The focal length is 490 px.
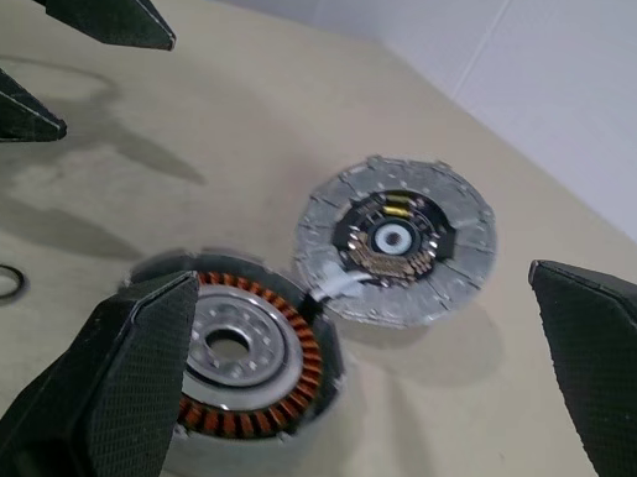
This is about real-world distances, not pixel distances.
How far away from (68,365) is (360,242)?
0.178 metres

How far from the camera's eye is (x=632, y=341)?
70 millimetres

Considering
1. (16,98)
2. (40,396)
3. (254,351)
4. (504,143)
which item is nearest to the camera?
(40,396)

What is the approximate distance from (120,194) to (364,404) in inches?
6.43

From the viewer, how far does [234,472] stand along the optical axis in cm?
16.3

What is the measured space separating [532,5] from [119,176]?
65.1 cm

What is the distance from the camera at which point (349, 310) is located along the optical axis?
20.9cm

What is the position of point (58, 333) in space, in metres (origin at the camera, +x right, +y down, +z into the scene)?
(-0.098, 0.036, 0.182)

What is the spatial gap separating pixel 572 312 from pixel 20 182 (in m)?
0.246

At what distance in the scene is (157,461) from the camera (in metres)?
0.078

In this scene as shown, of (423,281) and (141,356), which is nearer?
(141,356)

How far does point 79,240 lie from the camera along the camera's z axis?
222 millimetres

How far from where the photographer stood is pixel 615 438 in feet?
0.241

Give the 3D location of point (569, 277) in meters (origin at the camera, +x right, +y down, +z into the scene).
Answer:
(0.045, 0.007, 0.087)

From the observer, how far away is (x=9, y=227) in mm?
212

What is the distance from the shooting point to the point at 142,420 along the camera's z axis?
7.3 cm

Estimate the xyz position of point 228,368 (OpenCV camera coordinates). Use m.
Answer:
(-0.032, 0.047, 0.174)

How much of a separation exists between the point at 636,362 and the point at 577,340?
1.6 centimetres

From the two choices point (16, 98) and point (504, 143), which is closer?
point (16, 98)

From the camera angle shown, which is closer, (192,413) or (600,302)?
(600,302)

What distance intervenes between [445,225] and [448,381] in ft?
0.265

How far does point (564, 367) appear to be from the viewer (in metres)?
0.090

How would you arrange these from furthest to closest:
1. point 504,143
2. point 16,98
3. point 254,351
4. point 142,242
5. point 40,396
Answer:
point 504,143 > point 142,242 > point 254,351 > point 16,98 > point 40,396
